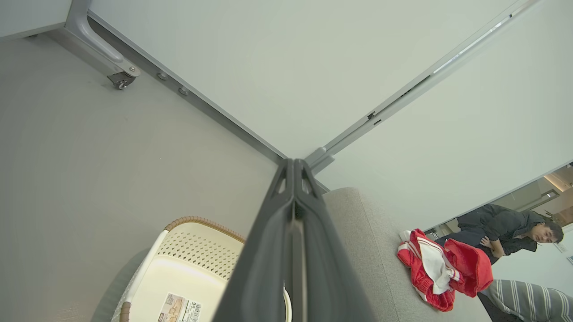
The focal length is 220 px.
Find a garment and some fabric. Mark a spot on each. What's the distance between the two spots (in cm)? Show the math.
Garment: pixel (452, 269), depth ~ 50.7 cm
Fabric: pixel (369, 227), depth ~ 59.8 cm
Offset in the image plane ~ 18.4 cm
Depth offset = 59.8 - 50.7 = 9.1 cm
Straight-line distance = sqrt(offset in the image plane**2 + depth offset**2) = sqrt(18.4**2 + 9.1**2) = 20.5 cm
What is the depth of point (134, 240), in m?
0.47
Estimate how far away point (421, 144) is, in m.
0.99
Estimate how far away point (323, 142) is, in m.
0.98
